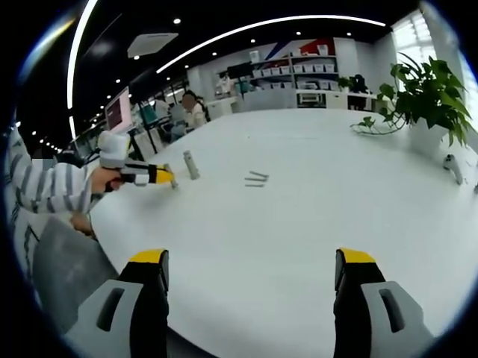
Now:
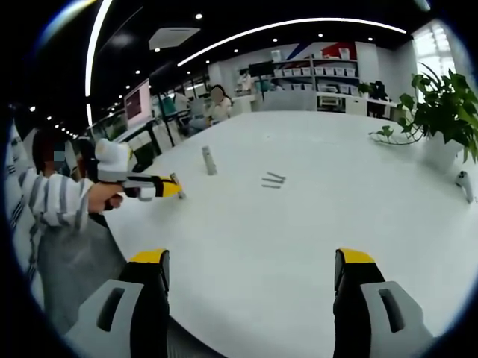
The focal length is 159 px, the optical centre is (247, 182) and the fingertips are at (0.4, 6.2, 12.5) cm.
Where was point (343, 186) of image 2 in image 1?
[328, 180]
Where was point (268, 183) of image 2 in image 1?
[251, 182]
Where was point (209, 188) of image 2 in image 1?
[193, 192]
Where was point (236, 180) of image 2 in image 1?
[219, 182]
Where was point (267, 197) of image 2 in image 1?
[252, 197]
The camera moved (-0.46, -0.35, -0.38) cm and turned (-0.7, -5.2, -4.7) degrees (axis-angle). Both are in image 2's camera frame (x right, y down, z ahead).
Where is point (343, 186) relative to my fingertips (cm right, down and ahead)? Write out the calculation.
In image 1: (328, 180)
Lens distortion: too large to triangulate
Depth ~ 28.0 cm
Right of the camera ~ 19.5 cm
Down from the camera ~ 1.0 cm
Offset = (right, down, depth) - fingertips = (19.5, 1.0, 28.0) - (0.4, 6.2, 12.5) = (19.1, -5.2, 15.5) cm
Would closing now pinch that exact spot? no
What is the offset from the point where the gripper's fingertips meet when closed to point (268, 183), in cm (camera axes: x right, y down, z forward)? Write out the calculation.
In image 1: (251, 182)
Lens distortion: small
With the camera's turn undone = (251, 182) rotated by (0.7, 5.2, 4.7) degrees = (266, 181)
Shift in x = 266 - 268 = -2 px, too small to triangulate
Depth ~ 33.9 cm
Right of the camera = (x - centre x) * depth / focal length = (268 - 247) * 33.9 / 159 = 4.5 cm
Down from the camera = (y - centre y) * depth / focal length = (183 - 182) * 33.9 / 159 = 0.2 cm
Offset = (right, down, depth) - fingertips = (4.5, 0.2, 33.9) - (0.4, 6.2, 12.5) = (4.1, -6.0, 21.4) cm
Would closing now pinch that exact spot? no
